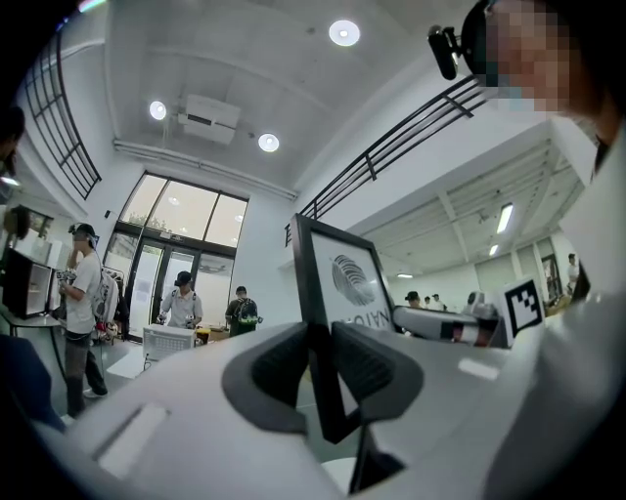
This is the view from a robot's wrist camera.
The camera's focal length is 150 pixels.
- point (264,302) camera depth: 3.72 meters.
- estimated 3D distance, point (301,205) to point (410,126): 3.42 meters.
- deeper of point (212,152) and point (410,126): Point (212,152).
